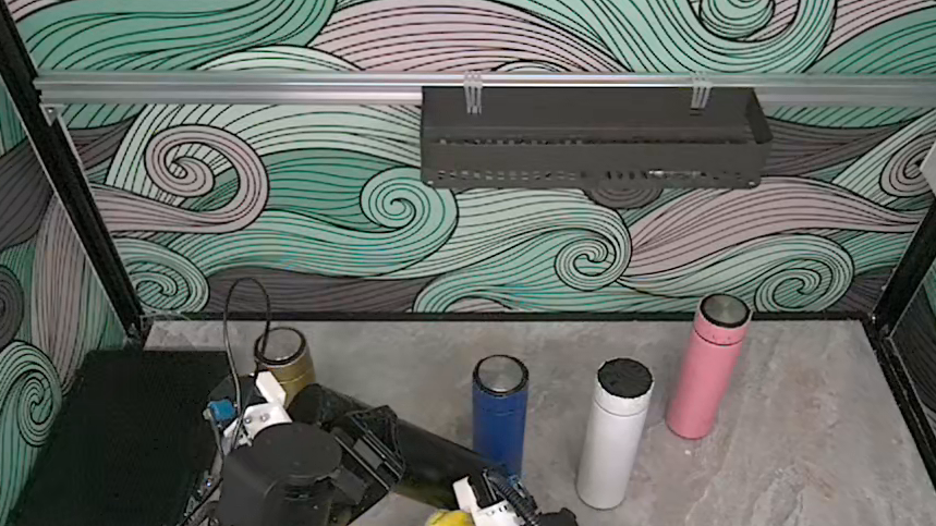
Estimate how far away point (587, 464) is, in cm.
95.8
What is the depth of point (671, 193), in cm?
112.2
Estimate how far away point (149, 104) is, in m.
1.011
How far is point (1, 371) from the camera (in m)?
0.948
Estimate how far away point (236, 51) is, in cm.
96.0
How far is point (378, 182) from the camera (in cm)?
110.1
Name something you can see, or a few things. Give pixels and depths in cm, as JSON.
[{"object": "pink thermos", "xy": [706, 370], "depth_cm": 99.7}]
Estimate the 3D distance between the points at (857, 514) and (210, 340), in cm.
94.7
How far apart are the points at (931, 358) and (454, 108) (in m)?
0.786
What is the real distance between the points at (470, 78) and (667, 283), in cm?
46.8
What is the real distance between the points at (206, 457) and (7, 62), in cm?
52.5
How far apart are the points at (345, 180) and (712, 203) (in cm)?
52.1
